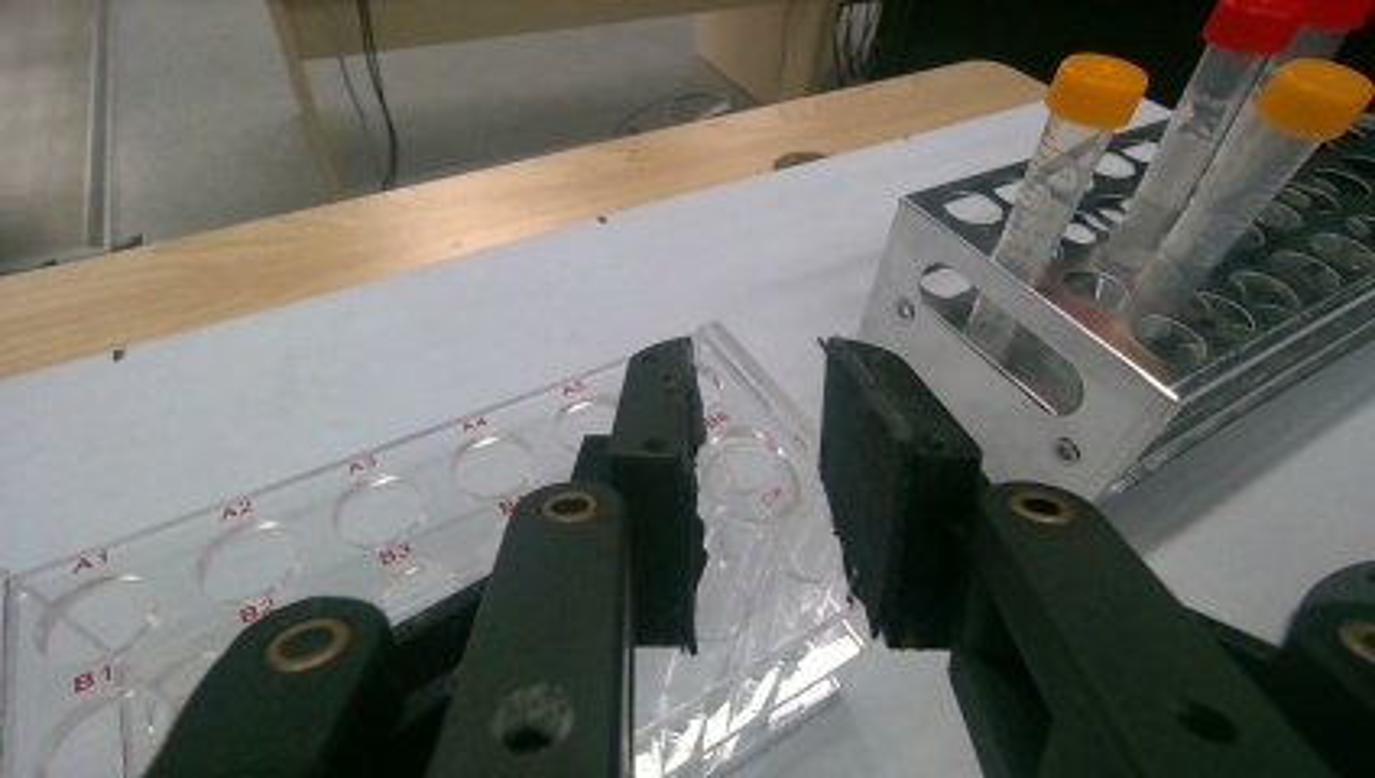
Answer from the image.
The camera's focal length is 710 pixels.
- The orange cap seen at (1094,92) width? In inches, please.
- 0.8 inches.
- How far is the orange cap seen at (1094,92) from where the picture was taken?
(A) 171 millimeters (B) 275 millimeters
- A
